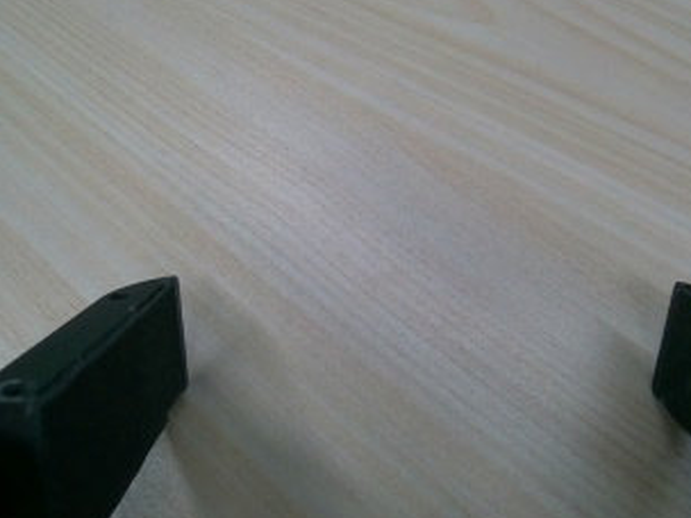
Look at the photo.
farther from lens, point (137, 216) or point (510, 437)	Point (137, 216).
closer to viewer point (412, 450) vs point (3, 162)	Point (412, 450).
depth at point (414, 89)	132 millimetres.
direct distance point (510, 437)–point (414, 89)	90 millimetres.
